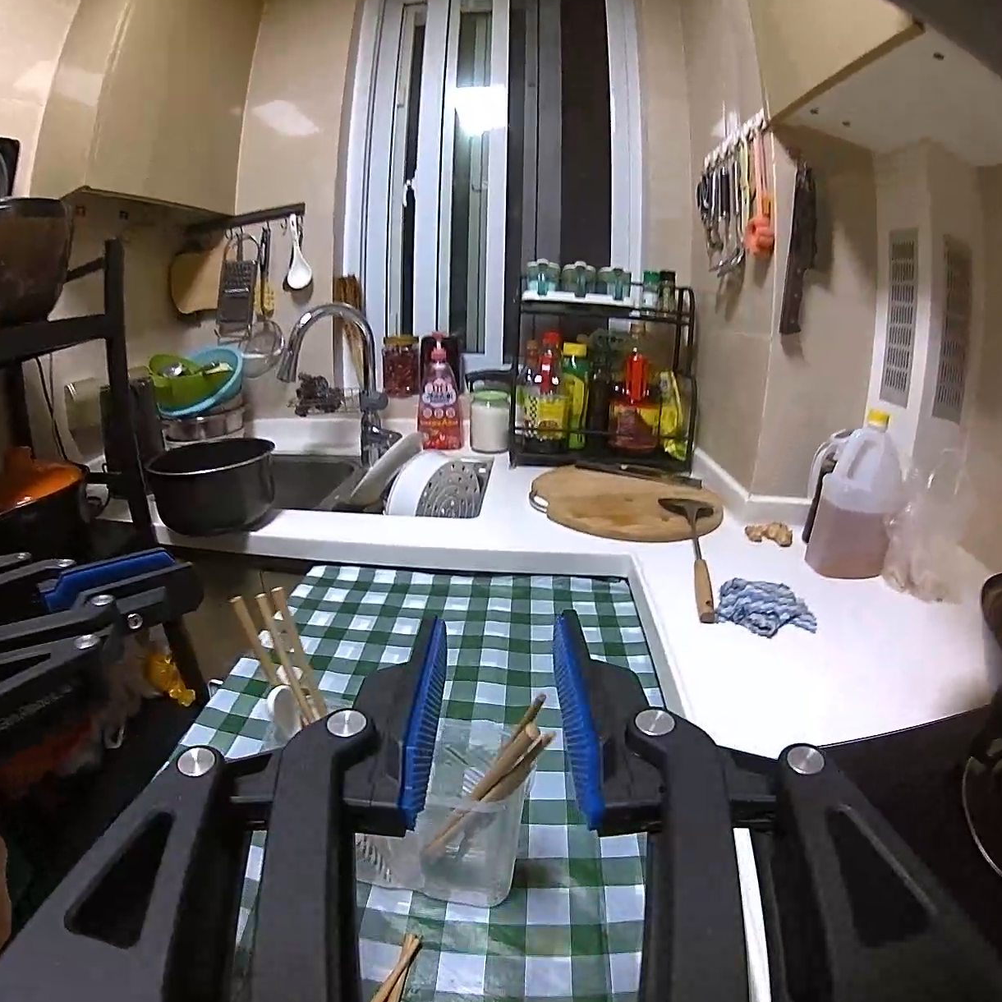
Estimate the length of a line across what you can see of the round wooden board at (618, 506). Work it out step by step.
Actual size: about 33.8 cm
Edges: (531, 492), (720, 524)
Size in the image = sqrt((720 - 531)^2 + (524 - 492)^2) = 192 px
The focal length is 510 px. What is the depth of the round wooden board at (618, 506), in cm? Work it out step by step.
Depth = focal length * actual size / size in the image = 510 * 33.8 / 192 = 89.8 cm
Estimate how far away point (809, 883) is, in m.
0.044
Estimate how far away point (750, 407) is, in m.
0.774
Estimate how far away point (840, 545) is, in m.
0.611
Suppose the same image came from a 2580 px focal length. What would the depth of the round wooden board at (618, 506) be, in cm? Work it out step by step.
Depth = focal length * actual size / size in the image = 2580 * 33.8 / 192 = 454.2 cm
